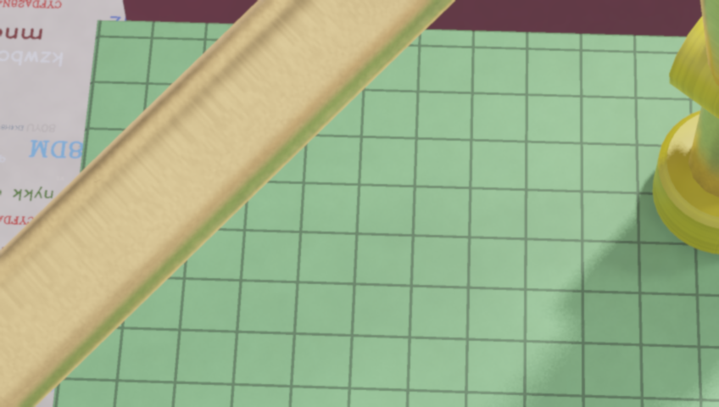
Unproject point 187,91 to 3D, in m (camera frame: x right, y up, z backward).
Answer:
(-0.052, 0.034, -0.688)

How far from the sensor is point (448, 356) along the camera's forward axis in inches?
44.52

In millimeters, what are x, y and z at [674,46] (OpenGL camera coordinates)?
(170, 85, -1218)

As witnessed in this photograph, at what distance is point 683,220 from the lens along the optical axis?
113.9 cm

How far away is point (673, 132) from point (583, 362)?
0.420 feet

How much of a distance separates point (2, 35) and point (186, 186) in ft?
4.69

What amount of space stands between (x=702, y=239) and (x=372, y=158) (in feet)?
0.58

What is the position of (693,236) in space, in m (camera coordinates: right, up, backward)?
(0.170, -0.017, -1.145)

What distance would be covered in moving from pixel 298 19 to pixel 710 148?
46.2 centimetres

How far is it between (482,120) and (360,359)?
15.3 centimetres

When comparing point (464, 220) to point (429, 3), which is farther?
point (464, 220)

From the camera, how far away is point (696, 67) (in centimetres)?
105.2

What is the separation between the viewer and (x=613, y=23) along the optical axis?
1.40 meters

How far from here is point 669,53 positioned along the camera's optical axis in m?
1.22

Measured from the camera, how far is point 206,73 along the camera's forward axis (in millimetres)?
688

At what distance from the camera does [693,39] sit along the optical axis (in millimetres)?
1050

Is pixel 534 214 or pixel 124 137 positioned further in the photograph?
pixel 534 214

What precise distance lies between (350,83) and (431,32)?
1.762 ft

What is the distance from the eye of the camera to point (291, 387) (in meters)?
1.12

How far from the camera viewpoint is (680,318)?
1140 millimetres
